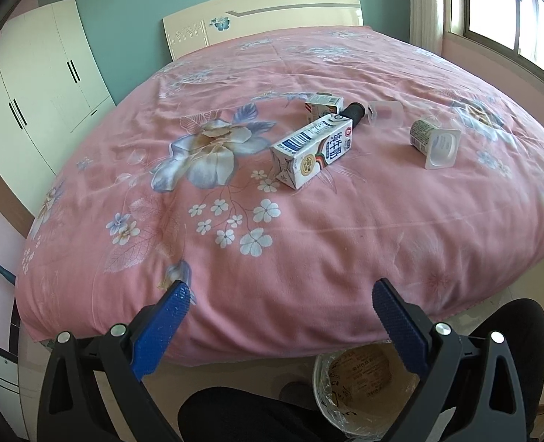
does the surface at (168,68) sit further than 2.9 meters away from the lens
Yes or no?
No

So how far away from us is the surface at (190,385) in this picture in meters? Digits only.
0.597

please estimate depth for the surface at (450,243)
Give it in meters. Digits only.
0.189

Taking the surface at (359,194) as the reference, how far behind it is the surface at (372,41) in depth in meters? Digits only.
0.654

